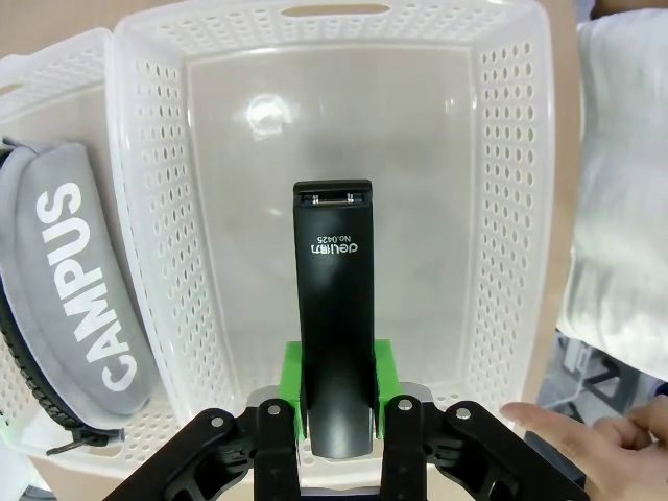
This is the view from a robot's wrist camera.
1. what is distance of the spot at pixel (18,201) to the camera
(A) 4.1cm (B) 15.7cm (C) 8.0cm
(B) 15.7cm
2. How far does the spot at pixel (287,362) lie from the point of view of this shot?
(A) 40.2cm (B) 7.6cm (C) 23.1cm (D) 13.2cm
(D) 13.2cm
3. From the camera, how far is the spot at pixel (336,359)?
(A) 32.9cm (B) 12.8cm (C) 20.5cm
(B) 12.8cm
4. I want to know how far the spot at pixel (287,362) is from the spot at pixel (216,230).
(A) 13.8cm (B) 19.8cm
(A) 13.8cm
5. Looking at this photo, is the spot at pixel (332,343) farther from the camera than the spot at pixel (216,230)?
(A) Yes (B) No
(B) No
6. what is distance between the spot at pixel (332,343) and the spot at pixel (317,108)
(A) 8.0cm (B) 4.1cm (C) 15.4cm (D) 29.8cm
(C) 15.4cm
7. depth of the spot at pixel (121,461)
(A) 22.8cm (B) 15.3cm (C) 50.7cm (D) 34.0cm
(A) 22.8cm
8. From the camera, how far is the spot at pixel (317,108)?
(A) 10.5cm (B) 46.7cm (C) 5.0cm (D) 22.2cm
(D) 22.2cm
